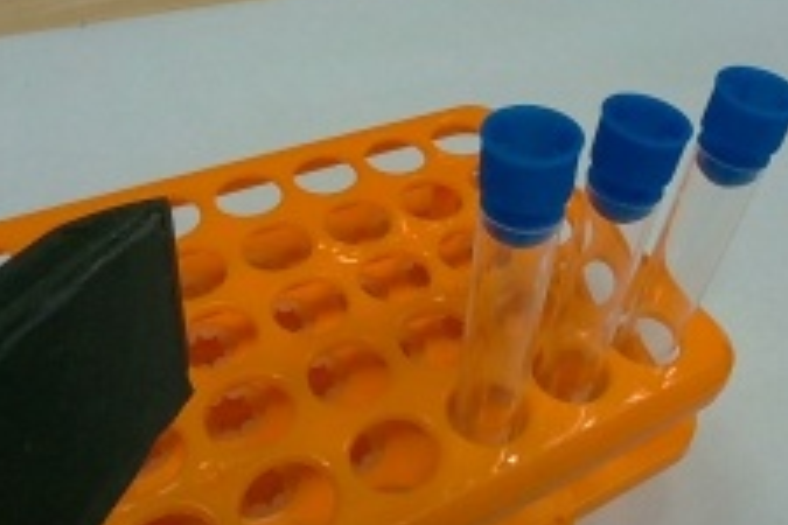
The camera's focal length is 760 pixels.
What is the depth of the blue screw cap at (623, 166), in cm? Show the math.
True size ≈ 2.3 cm
Edges: (601, 211), (657, 99)
Apparent size = √((657 - 601)² + (211 - 99)²) = 125 px
Distance from the camera = focal length × true size / apparent size = 760 × 2.3 / 125 = 14.0 cm
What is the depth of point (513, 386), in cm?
15.1
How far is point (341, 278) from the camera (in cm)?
19.0
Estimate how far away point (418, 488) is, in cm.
15.0
